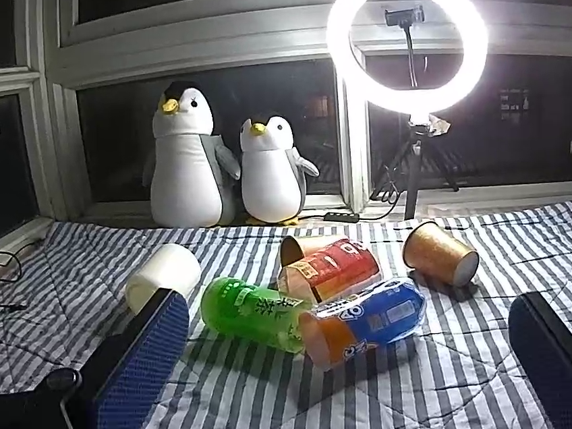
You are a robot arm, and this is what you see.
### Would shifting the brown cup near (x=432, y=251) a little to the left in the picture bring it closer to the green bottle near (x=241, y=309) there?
yes

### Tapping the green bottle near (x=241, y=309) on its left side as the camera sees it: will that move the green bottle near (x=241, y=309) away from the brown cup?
no

